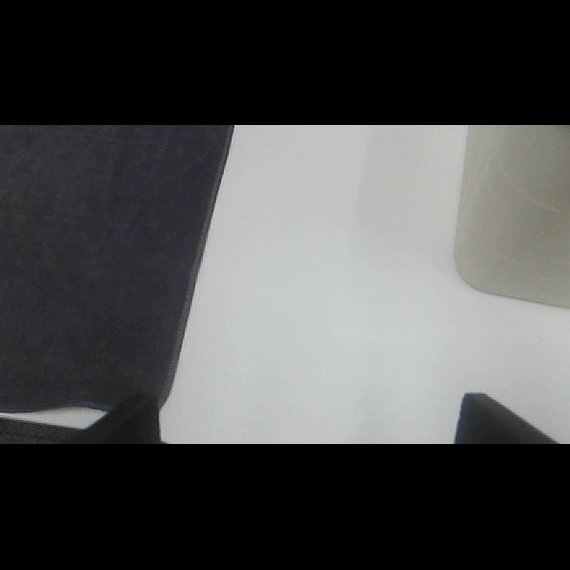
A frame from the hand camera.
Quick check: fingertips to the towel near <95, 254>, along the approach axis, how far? Around 29.2 cm to go.
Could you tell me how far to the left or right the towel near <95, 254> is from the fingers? About 17.0 cm left.
